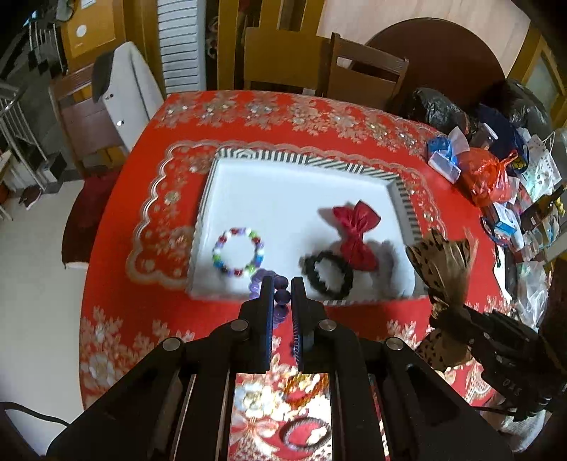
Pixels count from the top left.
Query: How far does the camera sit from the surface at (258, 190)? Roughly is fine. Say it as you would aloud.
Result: thirty-three centimetres
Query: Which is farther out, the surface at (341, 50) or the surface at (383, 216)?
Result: the surface at (341, 50)
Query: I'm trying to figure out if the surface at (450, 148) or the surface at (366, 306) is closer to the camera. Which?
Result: the surface at (366, 306)
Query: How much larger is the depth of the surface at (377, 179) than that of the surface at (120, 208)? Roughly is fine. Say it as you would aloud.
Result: nine centimetres
